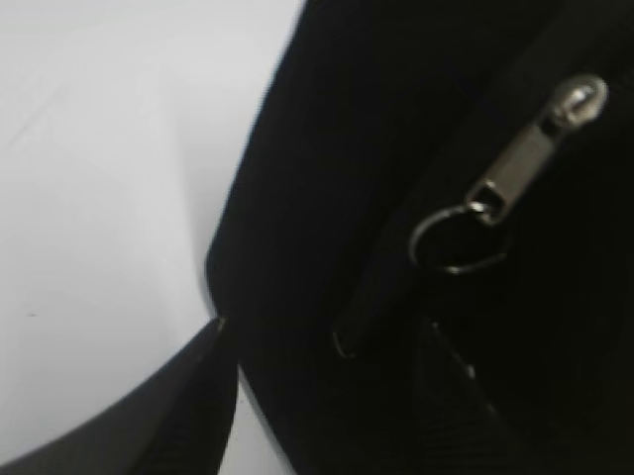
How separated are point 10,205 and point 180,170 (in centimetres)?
6.8

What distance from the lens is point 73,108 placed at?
227mm

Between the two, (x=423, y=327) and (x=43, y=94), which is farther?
(x=43, y=94)

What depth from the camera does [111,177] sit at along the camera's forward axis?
0.702ft

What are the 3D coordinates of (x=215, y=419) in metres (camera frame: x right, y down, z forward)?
(-0.021, 0.040, 0.100)

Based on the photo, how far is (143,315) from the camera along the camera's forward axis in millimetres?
187

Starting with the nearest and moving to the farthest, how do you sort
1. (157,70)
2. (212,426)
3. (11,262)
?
1. (212,426)
2. (11,262)
3. (157,70)

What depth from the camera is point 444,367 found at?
95 millimetres

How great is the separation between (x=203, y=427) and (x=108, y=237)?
0.130 meters

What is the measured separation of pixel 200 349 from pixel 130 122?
0.545 feet

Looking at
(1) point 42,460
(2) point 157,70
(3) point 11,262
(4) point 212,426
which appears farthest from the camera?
(2) point 157,70

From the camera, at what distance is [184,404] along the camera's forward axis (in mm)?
81

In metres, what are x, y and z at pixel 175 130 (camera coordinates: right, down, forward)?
(-0.070, -0.045, 0.236)

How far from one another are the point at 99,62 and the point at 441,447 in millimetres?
238

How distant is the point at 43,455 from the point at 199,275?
138mm

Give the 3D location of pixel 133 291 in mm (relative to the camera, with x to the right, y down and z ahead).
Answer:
(-73, 26, 191)

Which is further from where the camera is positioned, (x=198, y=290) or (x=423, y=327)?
(x=198, y=290)

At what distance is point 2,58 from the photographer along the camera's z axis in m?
0.234

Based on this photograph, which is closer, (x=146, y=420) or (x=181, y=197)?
(x=146, y=420)

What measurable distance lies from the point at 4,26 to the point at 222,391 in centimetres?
24.3

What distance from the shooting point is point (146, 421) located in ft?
0.243

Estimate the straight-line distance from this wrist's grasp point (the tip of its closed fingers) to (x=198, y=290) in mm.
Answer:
94

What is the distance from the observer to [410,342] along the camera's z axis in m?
0.130

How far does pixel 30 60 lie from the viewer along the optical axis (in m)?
0.238

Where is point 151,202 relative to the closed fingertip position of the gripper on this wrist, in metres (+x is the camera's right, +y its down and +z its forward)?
(-0.076, -0.042, 0.093)

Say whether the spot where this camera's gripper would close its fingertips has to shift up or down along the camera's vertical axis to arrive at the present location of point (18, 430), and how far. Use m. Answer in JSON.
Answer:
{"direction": "down", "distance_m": 0.033}

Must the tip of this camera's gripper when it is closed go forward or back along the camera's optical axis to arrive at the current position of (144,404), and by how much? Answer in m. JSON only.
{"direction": "back", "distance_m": 0.041}
